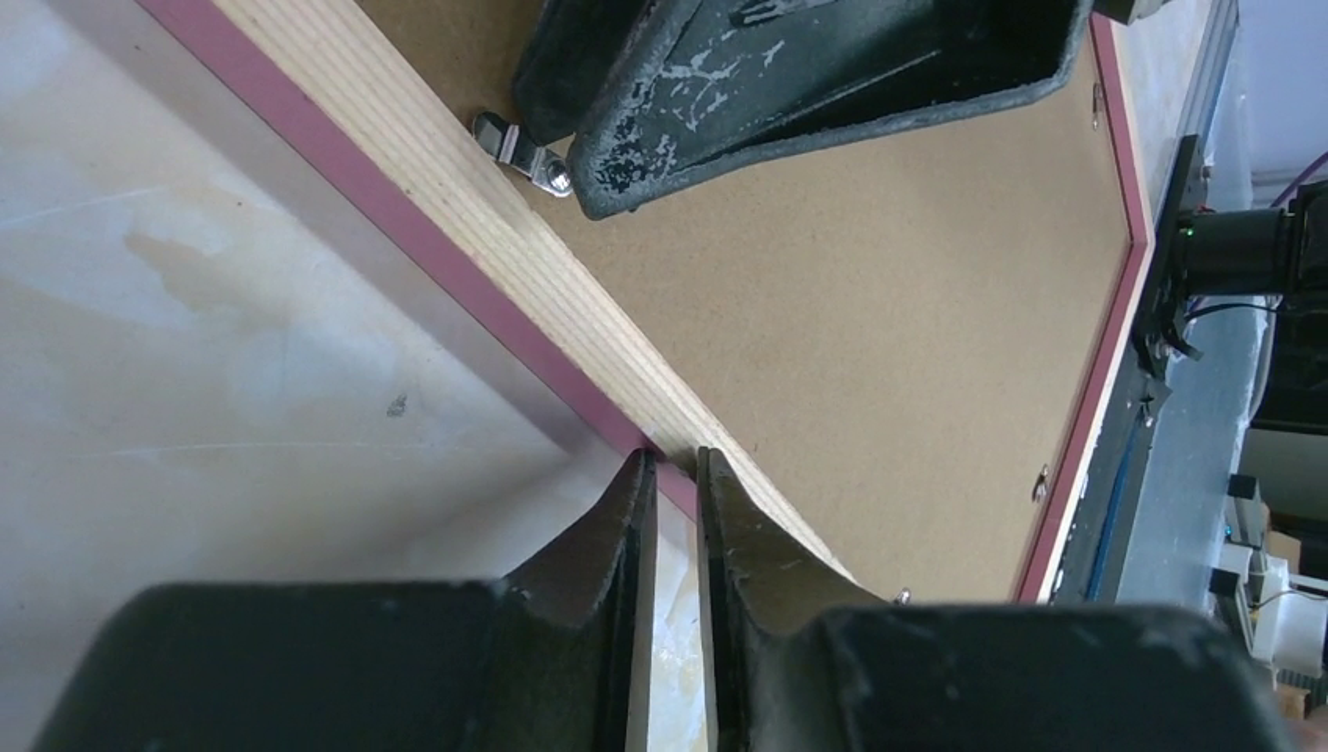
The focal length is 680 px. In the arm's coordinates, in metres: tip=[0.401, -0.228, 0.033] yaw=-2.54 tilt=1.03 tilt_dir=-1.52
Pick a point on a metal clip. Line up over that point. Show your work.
Metal clip: at (505, 137)
Spot straight below the gripper: (671, 463)
Offset right in the image ≈ -0.039 m
Offset up in the image ≈ 0.064 m
Image right, in the arm's axes = (cos(yaw), sin(yaw)) = (cos(-2.54), sin(-2.54)) = (-0.824, -0.566)
Image up, in the arm's axes = (-sin(yaw), cos(yaw)) = (0.566, -0.824)
Move = offset right × image right + offset up × image up = -0.039 × (-0.824, -0.566) + 0.064 × (0.566, -0.824) = (0.068, -0.031) m
Goal = tip + move = (0.401, -0.228) + (0.068, -0.031) = (0.469, -0.259) m
Length of the move = √(0.068² + (-0.031)²) = 0.075 m
Lined up before moving (within 0.02 m)? 0.075 ≥ 0.02, so no
